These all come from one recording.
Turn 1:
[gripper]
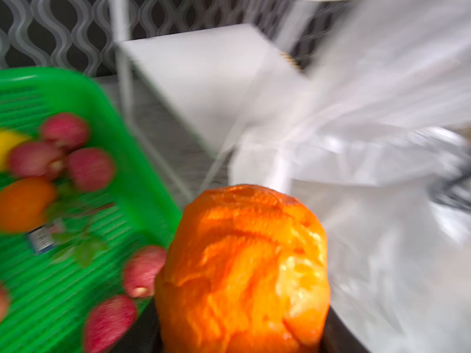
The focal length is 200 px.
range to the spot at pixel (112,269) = 28.8 cm
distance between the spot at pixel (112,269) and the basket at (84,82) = 25.3 cm
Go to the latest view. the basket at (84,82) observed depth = 28.5 cm
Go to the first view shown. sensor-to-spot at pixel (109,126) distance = 28.2 cm
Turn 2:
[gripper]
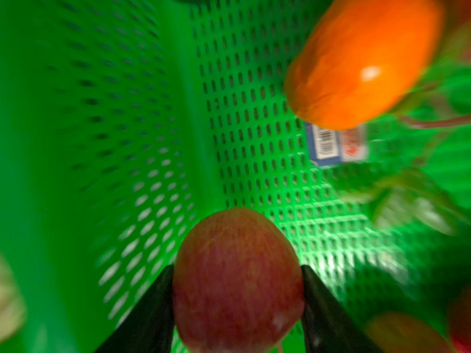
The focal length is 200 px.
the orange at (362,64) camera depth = 7.4 cm
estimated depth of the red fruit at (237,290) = 7.0 cm
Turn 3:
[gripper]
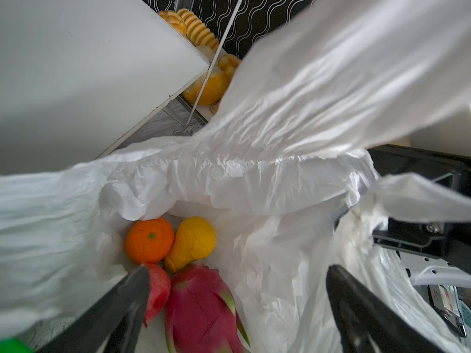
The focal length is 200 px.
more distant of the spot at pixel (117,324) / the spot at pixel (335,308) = the spot at pixel (335,308)
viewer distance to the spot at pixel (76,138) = 18.0 cm
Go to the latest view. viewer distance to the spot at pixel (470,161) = 12.8 cm
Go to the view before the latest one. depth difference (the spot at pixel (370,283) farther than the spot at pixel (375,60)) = 7.7 cm
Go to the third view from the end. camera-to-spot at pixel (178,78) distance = 27.1 cm
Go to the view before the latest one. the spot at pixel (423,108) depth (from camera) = 11.7 cm
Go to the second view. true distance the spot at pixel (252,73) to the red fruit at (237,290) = 12.3 cm
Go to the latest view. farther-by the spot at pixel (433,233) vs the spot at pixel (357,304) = 6.7 cm
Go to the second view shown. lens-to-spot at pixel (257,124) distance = 14.1 cm
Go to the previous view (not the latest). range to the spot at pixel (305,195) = 14.6 cm
